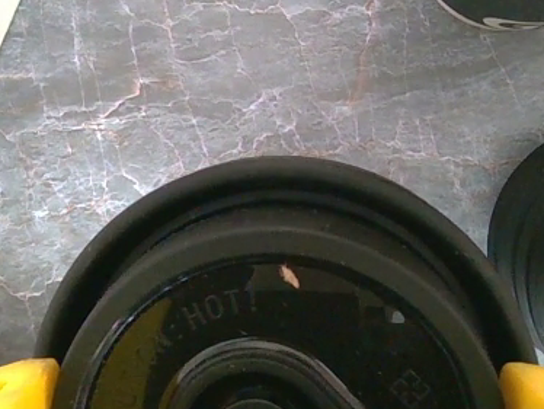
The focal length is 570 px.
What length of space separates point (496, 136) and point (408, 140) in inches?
1.22

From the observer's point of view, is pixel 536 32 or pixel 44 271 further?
pixel 44 271

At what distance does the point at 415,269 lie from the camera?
8.5cm

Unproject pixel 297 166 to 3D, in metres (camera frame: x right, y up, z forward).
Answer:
(0.004, 0.007, 0.098)

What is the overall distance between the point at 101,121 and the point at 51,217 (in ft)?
0.133

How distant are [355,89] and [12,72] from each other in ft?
0.416

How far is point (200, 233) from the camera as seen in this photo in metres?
0.085

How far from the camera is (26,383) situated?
82mm

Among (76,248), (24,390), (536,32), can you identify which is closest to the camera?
(24,390)

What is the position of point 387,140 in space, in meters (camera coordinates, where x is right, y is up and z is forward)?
(0.041, 0.023, 0.200)

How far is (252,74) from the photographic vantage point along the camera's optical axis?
0.664 feet

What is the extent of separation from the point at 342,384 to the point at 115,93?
155 millimetres

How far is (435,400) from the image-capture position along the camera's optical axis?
0.084m

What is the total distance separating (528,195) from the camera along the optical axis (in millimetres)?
173

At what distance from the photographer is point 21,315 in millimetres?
218

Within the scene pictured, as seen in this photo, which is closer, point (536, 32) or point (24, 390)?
point (24, 390)

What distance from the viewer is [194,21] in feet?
0.664

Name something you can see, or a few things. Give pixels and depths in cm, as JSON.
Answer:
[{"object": "takeout coffee", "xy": [277, 315], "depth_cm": 8.5}, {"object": "grey marbled table", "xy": [218, 9], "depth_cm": 20.1}]
